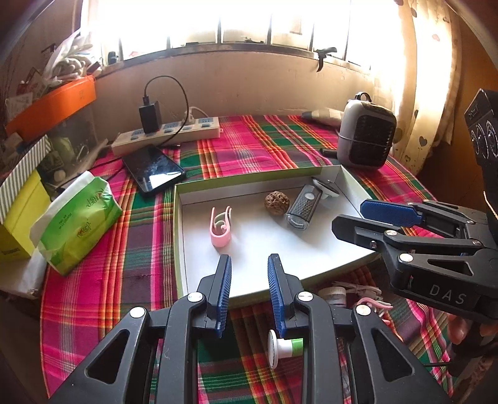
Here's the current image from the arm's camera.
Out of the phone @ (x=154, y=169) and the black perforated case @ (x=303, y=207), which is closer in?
The black perforated case is nearer the lens.
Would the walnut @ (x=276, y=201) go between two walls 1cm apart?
Nope
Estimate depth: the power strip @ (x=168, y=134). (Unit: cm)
35.6cm.
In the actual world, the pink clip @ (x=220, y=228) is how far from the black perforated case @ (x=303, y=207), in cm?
That's roughly 9.8cm.
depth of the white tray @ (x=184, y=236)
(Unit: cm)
20.9cm.
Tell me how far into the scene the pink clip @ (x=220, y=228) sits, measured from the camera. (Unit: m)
I'd say 0.208m.
